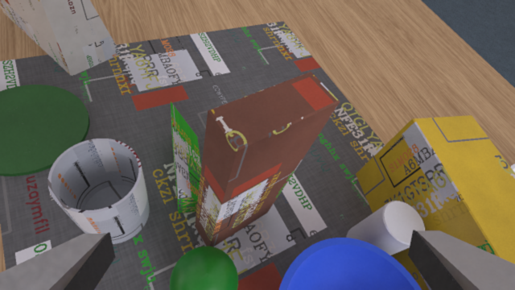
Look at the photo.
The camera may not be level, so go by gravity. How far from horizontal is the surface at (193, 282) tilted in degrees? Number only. 23
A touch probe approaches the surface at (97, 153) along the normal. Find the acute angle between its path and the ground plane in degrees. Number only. 0
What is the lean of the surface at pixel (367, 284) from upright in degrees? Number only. 38
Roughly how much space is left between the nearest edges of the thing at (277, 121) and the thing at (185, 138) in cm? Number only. 0.7
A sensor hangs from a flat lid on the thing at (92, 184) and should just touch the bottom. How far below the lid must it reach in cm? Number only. 6.1
